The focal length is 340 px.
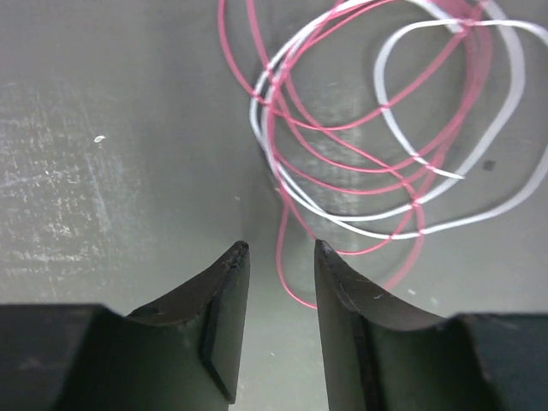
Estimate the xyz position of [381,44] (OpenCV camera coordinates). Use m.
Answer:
(0.044, -0.068, 0.140)

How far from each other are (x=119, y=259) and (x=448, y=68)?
170mm

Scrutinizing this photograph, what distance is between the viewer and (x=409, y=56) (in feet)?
0.472

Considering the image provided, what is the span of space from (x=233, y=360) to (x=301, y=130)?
94 millimetres

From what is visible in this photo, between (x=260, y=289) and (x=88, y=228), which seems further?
(x=260, y=289)

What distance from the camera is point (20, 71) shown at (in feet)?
0.394

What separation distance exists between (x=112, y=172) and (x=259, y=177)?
0.200 feet

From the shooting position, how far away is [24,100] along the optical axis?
0.404 ft

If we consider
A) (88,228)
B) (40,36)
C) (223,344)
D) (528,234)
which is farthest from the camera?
(528,234)

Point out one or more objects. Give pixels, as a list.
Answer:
- white cable (485,217)
- red cable (342,128)

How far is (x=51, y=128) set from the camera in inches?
5.02

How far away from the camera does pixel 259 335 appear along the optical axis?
0.173 metres

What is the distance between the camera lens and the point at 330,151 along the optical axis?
5.92 inches

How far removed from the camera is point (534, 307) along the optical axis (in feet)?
0.667

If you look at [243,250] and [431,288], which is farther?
[431,288]

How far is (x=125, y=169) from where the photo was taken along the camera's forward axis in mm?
137

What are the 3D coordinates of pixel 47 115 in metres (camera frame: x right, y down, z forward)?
(-0.088, -0.035, 0.126)

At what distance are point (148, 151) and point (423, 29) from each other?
0.417ft
